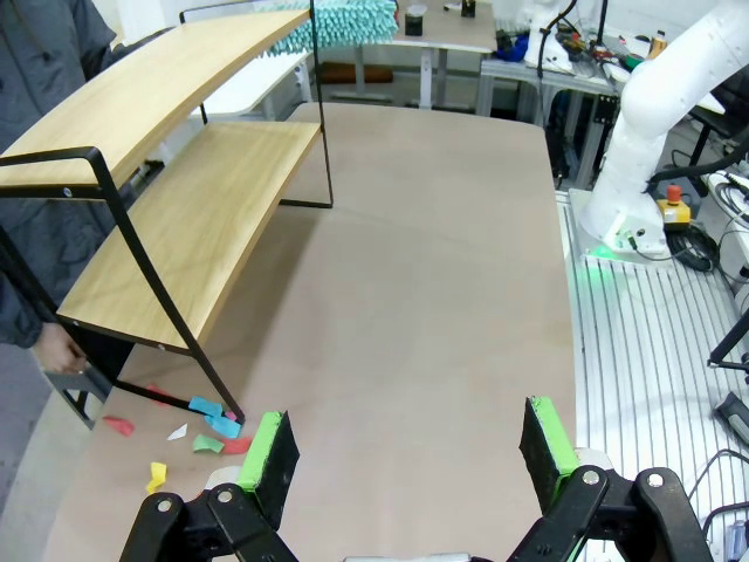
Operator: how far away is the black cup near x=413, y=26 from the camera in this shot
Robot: I'd say 166.5 cm.
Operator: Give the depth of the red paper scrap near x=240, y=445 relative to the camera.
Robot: Its depth is about 44.9 cm.
